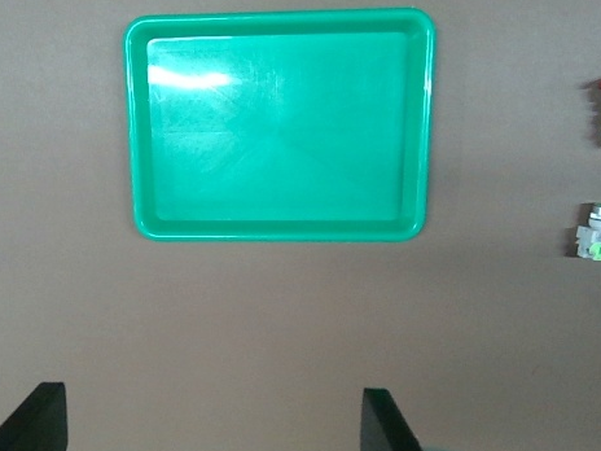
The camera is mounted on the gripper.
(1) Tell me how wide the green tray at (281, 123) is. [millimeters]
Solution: 336mm
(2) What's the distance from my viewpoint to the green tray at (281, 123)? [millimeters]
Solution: 583mm
